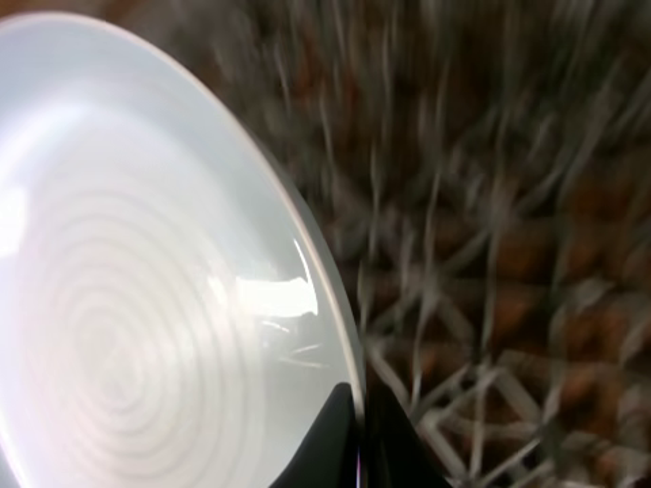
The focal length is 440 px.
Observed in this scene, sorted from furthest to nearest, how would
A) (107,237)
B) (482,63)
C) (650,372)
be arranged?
1. (482,63)
2. (650,372)
3. (107,237)

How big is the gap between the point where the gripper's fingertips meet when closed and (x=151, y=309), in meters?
0.083

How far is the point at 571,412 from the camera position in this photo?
0.765 ft

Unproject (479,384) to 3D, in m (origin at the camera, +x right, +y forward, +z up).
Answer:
(0.091, 0.252, -0.082)

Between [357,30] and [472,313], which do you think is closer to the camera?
[472,313]

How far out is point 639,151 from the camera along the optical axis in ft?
0.797

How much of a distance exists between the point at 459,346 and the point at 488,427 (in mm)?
48

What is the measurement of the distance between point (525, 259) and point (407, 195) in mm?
84

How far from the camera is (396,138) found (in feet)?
0.967

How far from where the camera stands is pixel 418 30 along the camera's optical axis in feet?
0.985

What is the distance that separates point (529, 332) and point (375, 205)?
0.124 meters

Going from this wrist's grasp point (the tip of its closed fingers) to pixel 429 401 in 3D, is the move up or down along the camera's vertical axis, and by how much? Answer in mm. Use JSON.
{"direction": "down", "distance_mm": 60}

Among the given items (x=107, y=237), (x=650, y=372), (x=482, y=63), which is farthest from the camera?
(x=482, y=63)

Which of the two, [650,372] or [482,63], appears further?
[482,63]

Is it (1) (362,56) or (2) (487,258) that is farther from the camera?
(1) (362,56)

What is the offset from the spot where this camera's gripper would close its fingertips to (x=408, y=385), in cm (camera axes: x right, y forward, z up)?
(4.3, 17.1, -5.2)

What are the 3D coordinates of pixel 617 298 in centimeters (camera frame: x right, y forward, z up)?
(16.6, 23.6, -3.1)

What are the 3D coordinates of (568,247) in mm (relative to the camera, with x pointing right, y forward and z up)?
(145, 249, -2)

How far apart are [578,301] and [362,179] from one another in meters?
0.154

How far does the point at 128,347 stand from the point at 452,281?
0.186 metres

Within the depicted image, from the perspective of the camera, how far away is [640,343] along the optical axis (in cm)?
22.8

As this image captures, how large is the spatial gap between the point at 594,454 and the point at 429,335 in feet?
0.355

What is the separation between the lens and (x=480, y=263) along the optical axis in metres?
0.265

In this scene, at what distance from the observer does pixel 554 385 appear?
0.239m

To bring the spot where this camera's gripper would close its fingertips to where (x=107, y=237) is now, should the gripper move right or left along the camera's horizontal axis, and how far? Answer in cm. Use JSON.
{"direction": "left", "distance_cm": 8.0}

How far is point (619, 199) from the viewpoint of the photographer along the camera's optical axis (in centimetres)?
24.3

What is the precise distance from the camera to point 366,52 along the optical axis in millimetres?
310
